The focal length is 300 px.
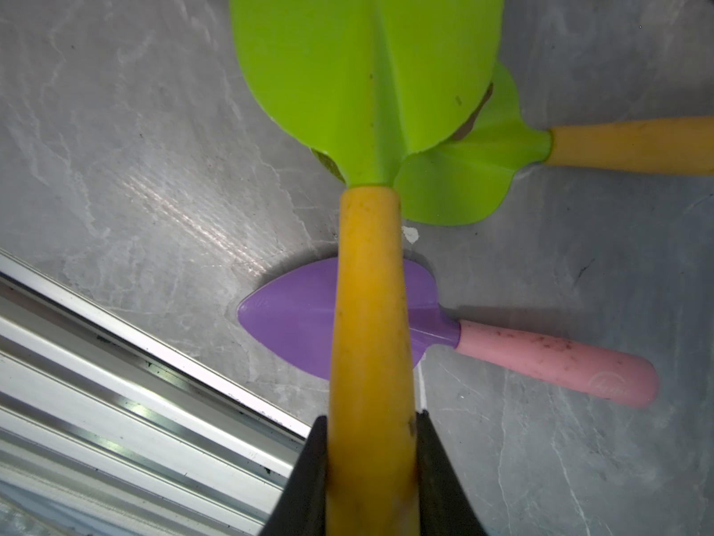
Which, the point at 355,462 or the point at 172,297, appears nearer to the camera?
the point at 355,462

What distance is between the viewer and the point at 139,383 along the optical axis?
179 millimetres

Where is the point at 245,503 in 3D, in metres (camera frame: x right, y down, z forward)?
(-0.072, 0.143, 0.204)

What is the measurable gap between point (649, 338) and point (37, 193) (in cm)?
34.5

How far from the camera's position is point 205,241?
0.504ft

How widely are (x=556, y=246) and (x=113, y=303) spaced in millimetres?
238

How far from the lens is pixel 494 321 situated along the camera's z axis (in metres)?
0.174

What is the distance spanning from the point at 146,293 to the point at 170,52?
0.105 metres

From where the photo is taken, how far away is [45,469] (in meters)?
0.185

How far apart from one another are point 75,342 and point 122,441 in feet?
0.197

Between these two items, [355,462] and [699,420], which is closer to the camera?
[355,462]

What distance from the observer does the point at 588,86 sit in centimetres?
14.1

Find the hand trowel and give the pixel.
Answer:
[363,78]

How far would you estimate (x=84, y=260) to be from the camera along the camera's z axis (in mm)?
154

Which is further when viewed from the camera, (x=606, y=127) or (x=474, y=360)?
(x=474, y=360)

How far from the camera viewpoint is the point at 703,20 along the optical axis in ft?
0.441

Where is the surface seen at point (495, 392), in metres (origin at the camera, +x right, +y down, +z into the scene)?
(0.089, 0.074, 0.188)

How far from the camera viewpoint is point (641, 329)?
181mm
